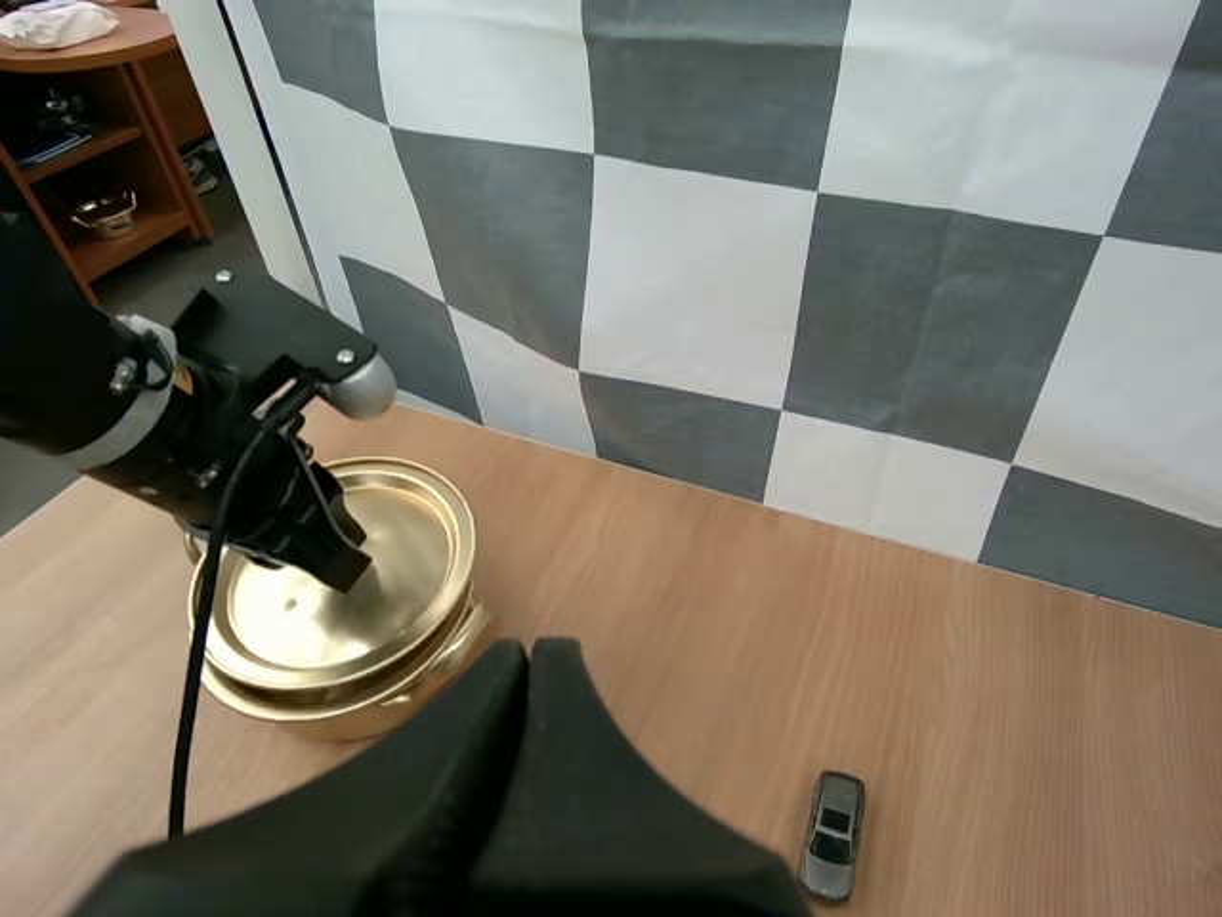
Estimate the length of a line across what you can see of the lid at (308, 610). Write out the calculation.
Real size ≈ 16.8 cm
Edge pixels: (229, 677), (455, 489)
Size in pixels = √((455 - 229)² + (677 - 489)²) = 294 px
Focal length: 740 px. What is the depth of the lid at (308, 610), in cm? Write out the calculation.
Depth = focal length · real size / size in pixels = 740 · 16.8 / 294 = 42.3 cm
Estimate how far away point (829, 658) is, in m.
0.48
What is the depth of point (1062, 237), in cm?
40.1
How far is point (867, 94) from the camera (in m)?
0.41
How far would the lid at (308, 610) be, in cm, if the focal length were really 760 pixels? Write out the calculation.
Depth = focal length · real size / size in pixels = 760 · 16.8 / 294 = 43.4 cm
